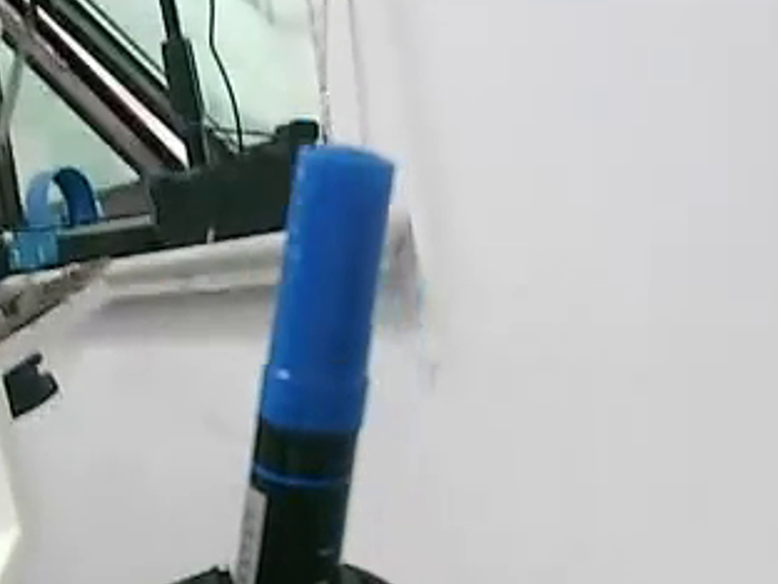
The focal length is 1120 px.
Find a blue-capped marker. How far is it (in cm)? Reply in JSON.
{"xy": [315, 375], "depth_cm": 11.7}
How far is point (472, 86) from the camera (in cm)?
58.2
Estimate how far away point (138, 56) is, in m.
1.079
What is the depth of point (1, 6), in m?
1.245
